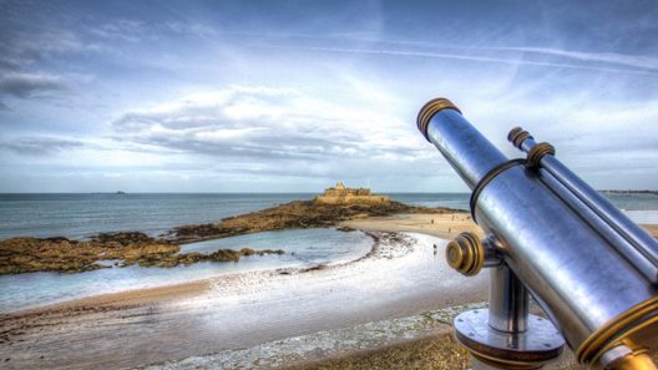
Question: What length does the telescope base plate near (x=509, y=343) have?
Answer: close to 242 mm

Question: I'd like to know which is nearer the camera: the brass ring on telescope near (x=623, y=323) or the telescope base plate near (x=509, y=343).
Answer: I'd say the brass ring on telescope.

Question: What depth does the camera see the telescope barrel near (x=567, y=253) at?
Answer: It's roughly 817 mm from the lens.

